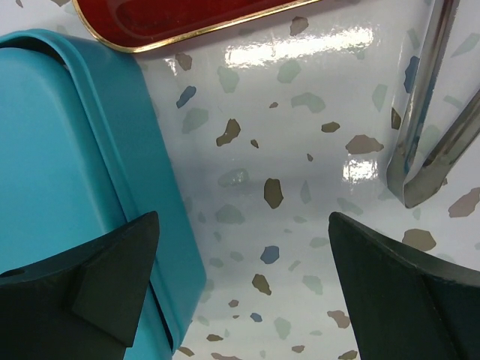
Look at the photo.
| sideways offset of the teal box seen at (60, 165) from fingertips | 3.1 inches to the left. |
